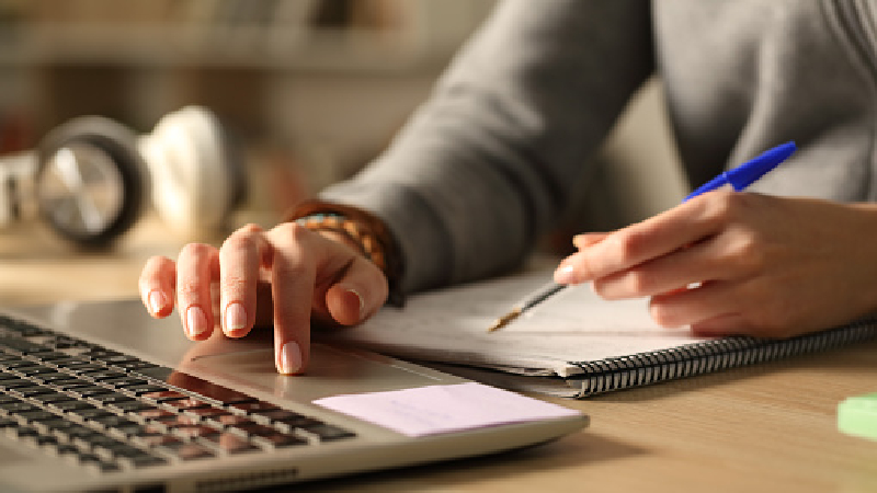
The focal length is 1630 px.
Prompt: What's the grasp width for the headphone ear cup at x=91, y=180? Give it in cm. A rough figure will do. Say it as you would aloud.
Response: Eight centimetres

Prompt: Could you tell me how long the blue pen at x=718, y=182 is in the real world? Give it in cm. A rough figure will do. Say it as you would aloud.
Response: Fifteen centimetres

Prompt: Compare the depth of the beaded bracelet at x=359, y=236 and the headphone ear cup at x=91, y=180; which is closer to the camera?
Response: The beaded bracelet

